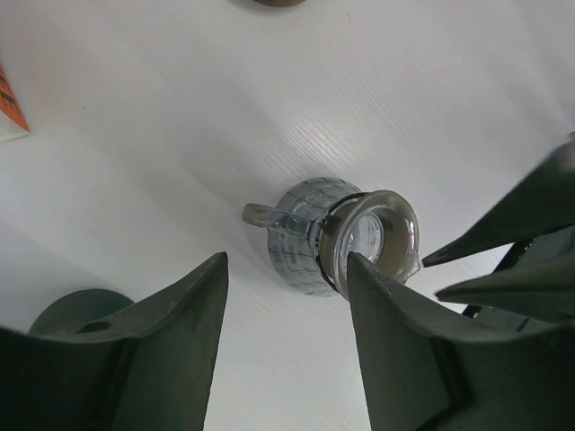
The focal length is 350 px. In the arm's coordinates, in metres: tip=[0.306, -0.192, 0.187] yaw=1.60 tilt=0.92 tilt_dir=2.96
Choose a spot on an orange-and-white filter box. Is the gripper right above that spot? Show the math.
Orange-and-white filter box: at (13, 121)
Going straight down, the gripper lands at: (239, 240)
Offset right in the image ≈ -0.169 m
Offset up in the image ≈ 0.092 m
Image right, in the arm's axes = (cos(yaw), sin(yaw)) = (cos(1.60), sin(1.60)) = (-0.029, 1.000)
Image up, in the arm's axes = (-sin(yaw), cos(yaw)) = (-1.000, -0.029)
Move = offset right · image right + offset up · image up = -0.169 · (-0.029, 1.000) + 0.092 · (-1.000, -0.029) = (-0.087, -0.172) m
New position = tip + move = (0.306, -0.192) + (-0.087, -0.172) = (0.219, -0.364) m
Length of the move = √((-0.087)² + (-0.172)²) = 0.193 m
Lined up (within 0.02 m)? 0.193 ≥ 0.02, so no
